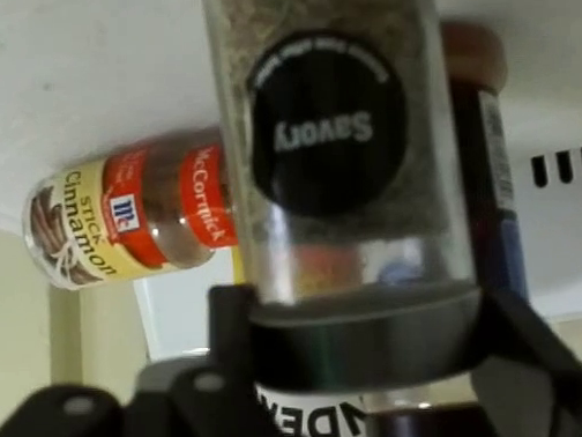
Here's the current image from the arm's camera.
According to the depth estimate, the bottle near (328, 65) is one hundred forty-seven millimetres from the camera.
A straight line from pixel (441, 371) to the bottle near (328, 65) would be fifty-six millimetres long.
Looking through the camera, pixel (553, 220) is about four hundred thirteen millimetres away.
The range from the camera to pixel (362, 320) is one hundred forty-three millimetres.
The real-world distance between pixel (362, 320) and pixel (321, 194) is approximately twenty-three millimetres.
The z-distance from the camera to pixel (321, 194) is one hundred forty-seven millimetres.
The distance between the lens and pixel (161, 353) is four hundred eighty-five millimetres.
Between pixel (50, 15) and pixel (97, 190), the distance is ninety-two millimetres.
